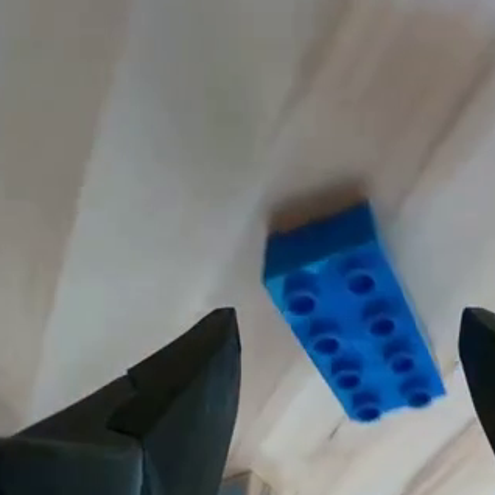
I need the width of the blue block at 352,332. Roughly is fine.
approximately 3 cm
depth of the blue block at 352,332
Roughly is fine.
approximately 14 cm
